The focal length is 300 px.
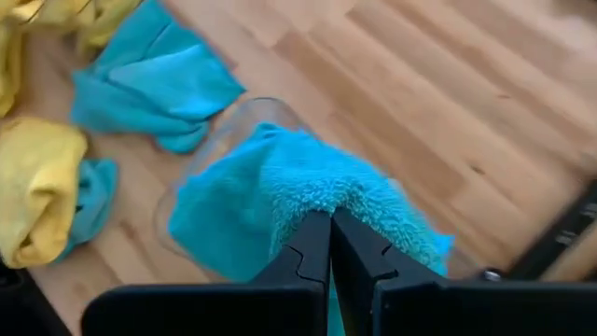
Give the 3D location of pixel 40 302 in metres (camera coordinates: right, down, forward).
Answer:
(-0.353, 0.180, 0.403)

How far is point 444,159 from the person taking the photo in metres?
0.346

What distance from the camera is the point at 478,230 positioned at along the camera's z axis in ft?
1.086

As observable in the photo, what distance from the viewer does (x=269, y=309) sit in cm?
3.5

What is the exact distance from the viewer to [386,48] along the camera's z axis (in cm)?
37.1

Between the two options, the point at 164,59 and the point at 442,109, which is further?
the point at 164,59

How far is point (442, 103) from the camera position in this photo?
0.353 metres

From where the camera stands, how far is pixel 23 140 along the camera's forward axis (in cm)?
41.2

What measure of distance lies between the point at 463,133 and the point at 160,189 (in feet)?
1.246

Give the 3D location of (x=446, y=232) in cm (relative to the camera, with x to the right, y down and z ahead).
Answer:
(15.8, 7.2, 33.6)

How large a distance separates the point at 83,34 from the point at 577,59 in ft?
1.979

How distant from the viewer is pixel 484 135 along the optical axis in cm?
34.2

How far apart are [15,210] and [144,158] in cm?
15.7

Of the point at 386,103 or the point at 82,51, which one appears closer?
the point at 386,103

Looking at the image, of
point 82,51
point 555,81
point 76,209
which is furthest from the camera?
point 82,51

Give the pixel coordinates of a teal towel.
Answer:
(279,202)

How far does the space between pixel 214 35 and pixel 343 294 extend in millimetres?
414

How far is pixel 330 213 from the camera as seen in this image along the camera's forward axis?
0.100 meters
